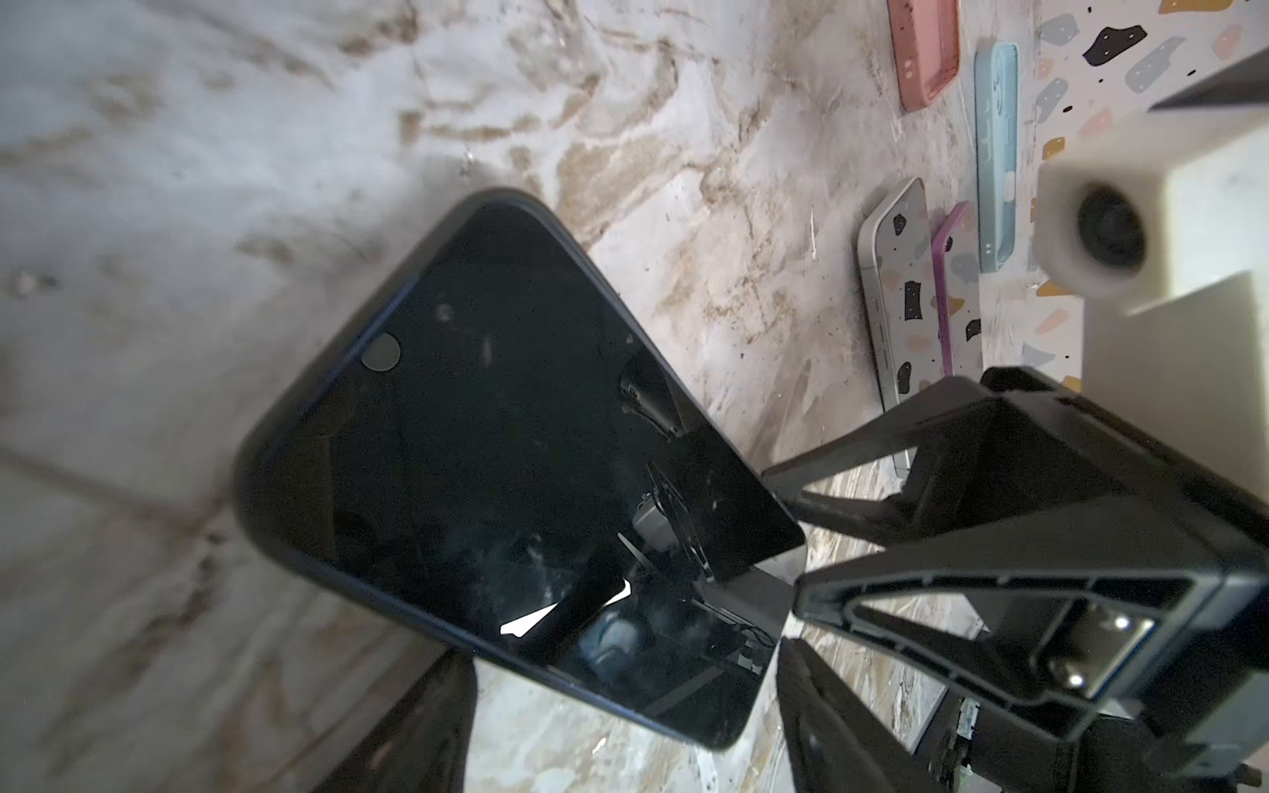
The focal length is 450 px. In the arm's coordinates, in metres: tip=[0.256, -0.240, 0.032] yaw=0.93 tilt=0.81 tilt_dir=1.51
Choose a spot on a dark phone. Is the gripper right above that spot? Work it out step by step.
Dark phone: at (491, 472)
Where the gripper would land: (589, 652)
Offset right in the image ≈ -0.022 m
Offset up in the image ≈ 0.042 m
Image right, in the arm's axes = (cos(yaw), sin(yaw)) = (cos(0.93), sin(0.93)) = (0.598, 0.802)
Image up, in the arm's axes = (-sin(yaw), cos(yaw)) = (-0.802, 0.598)
Move = offset right * image right + offset up * image up = -0.022 * (0.598, 0.802) + 0.042 * (-0.802, 0.598) = (-0.047, 0.007) m
New position = tip + move = (0.256, -0.240) + (-0.047, 0.007) = (0.209, -0.233) m
Length of the move = sqrt((-0.047)^2 + 0.007^2) = 0.048 m
Lined up (within 0.02 m)? 0.048 >= 0.02, so no
